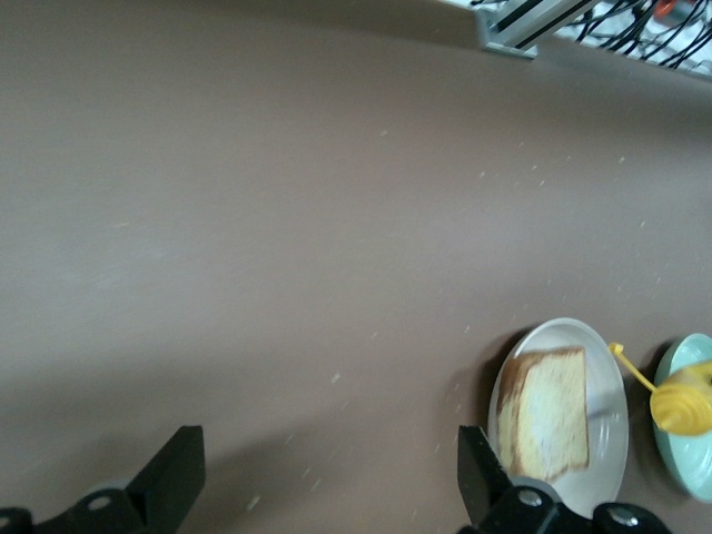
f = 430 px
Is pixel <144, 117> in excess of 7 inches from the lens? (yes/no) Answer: yes
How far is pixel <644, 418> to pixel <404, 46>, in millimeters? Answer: It comes to 499 millimeters.
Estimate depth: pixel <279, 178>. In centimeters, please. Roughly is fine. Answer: The depth is 31 centimeters.
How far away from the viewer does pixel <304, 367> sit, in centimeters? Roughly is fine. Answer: The camera is 30 centimeters from pixel <304, 367>.
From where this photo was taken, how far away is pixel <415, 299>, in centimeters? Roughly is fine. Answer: It's about 36 centimeters away.
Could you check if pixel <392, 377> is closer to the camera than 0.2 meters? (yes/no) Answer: no
